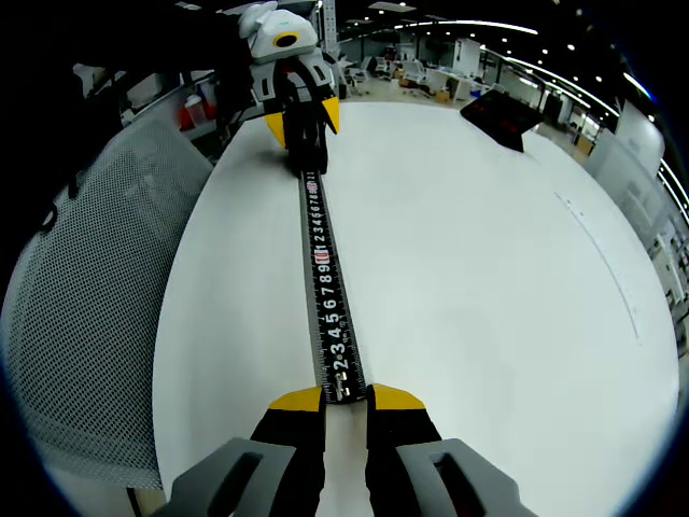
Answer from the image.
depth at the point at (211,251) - 190 millimeters.
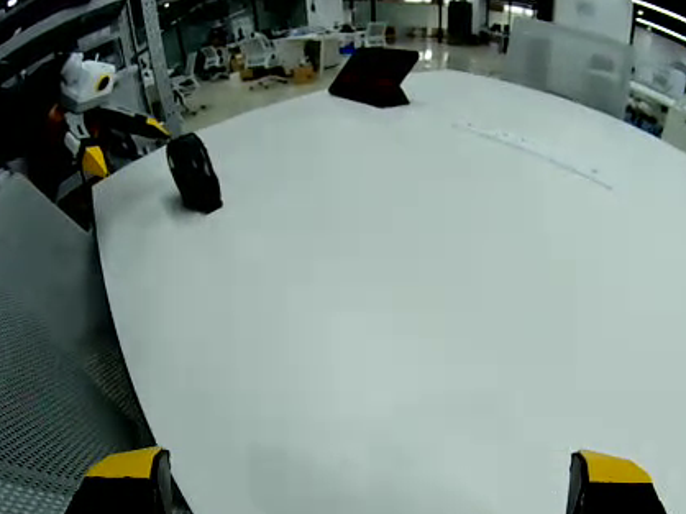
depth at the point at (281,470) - 168 millimeters.
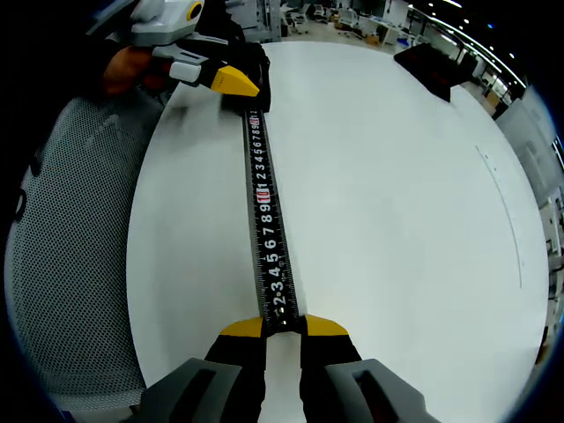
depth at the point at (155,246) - 146 millimeters.
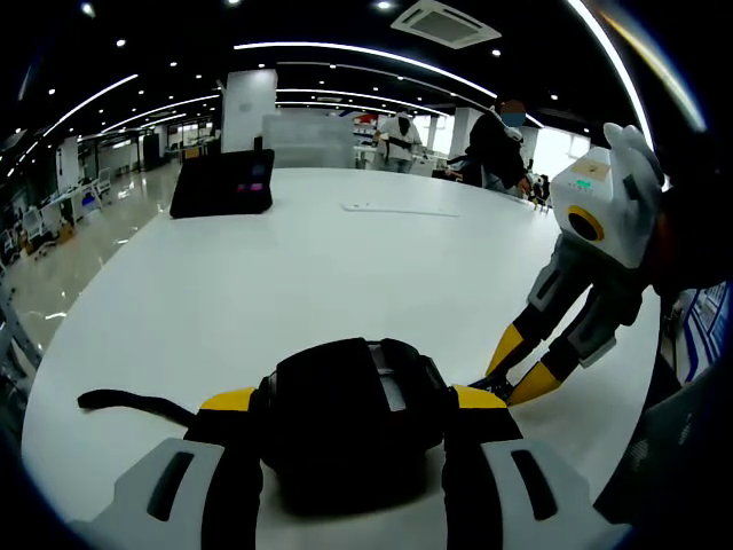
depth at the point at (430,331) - 225 millimeters.
